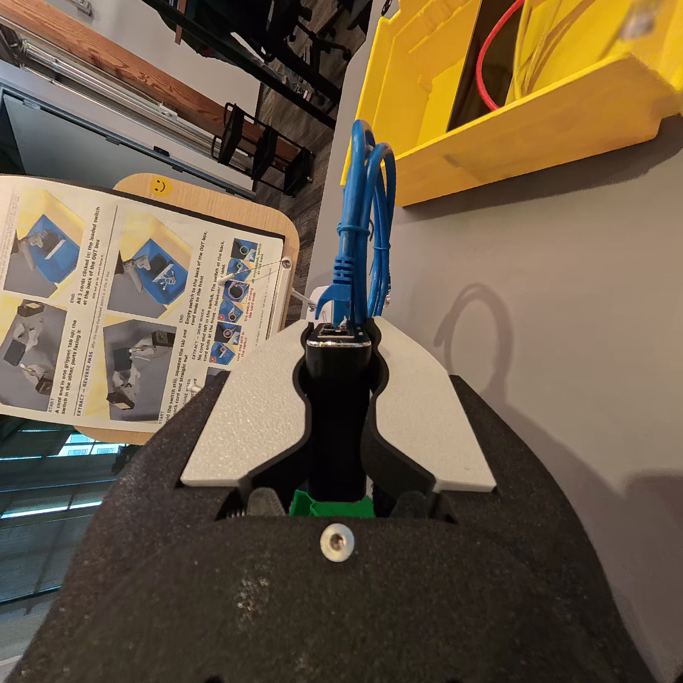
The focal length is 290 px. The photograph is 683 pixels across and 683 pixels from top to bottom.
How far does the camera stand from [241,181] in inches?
153.67

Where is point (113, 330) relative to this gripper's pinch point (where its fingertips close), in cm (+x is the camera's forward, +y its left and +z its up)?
(20.8, 27.9, 0.5)

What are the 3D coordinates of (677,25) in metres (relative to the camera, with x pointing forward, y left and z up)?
(0.170, -0.200, 0.188)

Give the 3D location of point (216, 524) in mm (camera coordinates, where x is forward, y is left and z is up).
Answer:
(52, 22, -33)

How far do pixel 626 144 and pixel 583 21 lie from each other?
0.152 metres

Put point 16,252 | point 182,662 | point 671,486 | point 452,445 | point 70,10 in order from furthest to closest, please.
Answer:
point 70,10, point 16,252, point 671,486, point 452,445, point 182,662

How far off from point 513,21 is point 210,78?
549.8 cm

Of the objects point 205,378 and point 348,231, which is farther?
point 205,378

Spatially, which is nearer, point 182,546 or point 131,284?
point 182,546

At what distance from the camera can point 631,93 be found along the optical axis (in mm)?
172

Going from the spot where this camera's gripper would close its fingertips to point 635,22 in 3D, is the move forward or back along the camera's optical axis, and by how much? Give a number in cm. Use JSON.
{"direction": "forward", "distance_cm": 8.4}

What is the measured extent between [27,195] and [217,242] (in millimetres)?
218

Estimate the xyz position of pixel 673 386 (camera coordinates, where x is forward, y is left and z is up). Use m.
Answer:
(0.188, -0.217, -0.029)

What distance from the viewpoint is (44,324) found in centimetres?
34.2

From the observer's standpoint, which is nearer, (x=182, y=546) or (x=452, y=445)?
(x=182, y=546)

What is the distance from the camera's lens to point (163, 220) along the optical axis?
36.3 cm

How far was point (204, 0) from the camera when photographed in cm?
173.4

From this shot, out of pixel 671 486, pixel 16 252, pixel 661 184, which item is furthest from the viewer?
pixel 16 252

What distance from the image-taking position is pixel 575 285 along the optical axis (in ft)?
0.786

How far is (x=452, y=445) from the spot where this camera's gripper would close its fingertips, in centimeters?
8.6

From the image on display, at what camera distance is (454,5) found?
32.1cm

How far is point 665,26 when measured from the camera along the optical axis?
21.1 cm

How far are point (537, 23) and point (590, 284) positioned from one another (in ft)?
0.957

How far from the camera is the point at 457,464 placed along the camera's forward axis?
0.219 ft

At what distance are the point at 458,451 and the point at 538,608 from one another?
0.030m

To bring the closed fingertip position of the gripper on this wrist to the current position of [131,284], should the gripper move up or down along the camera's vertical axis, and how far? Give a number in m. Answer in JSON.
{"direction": "up", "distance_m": 0.062}

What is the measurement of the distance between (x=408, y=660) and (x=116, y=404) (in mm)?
428
